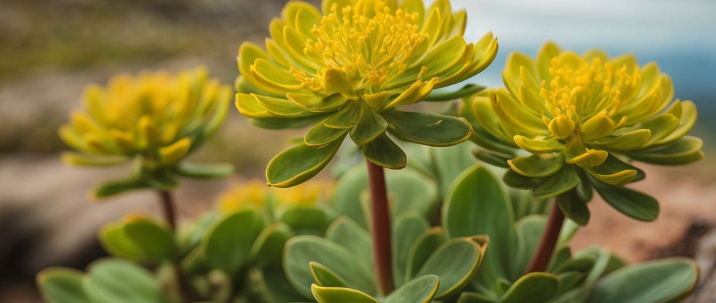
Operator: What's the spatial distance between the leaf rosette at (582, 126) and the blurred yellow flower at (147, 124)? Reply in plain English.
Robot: From the leaf rosette at (582, 126) to the blurred yellow flower at (147, 124) it is 12.2 cm.
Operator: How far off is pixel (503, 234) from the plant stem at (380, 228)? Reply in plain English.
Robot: The distance of the plant stem at (380, 228) from pixel (503, 234) is about 3.6 cm.
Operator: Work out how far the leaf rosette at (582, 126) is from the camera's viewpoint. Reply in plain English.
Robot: The leaf rosette at (582, 126) lies at roughly 18.4 cm from the camera.
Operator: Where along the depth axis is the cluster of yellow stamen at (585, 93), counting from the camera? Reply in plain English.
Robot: In camera coordinates, the cluster of yellow stamen at (585, 93) has a depth of 19.0 cm.
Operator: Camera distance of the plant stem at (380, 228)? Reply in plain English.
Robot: Along the camera's viewing axis, the plant stem at (380, 228) is 21.1 cm out.
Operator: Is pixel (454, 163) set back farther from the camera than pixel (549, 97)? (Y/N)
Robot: Y
